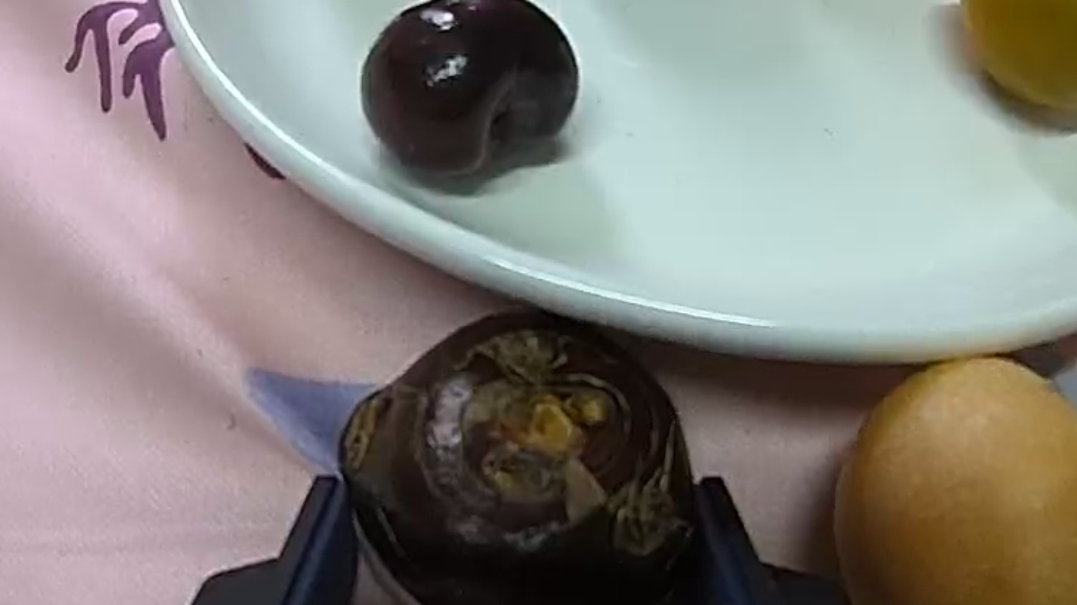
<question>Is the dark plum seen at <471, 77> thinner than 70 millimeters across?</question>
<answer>yep</answer>
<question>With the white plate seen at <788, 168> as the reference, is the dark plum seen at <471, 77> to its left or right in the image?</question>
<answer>left</answer>
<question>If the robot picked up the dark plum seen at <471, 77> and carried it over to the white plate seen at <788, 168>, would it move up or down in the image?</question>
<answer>down</answer>
